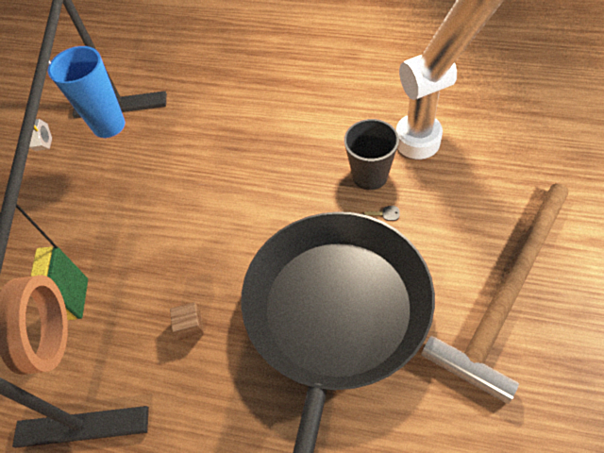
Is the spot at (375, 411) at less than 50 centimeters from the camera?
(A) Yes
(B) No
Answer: B
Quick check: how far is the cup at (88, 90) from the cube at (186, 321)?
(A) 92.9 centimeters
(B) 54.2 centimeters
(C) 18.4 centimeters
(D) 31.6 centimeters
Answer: D
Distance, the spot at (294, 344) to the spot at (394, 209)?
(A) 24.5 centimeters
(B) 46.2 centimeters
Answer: A
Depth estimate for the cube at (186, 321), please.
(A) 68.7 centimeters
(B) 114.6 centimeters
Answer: A
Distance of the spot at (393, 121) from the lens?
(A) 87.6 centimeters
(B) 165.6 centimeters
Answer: A
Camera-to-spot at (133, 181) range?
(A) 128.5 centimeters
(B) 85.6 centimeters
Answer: B
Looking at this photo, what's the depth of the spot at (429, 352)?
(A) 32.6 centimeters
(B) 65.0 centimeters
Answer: B
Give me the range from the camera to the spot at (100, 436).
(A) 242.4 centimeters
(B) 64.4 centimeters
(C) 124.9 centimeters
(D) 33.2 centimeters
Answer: B
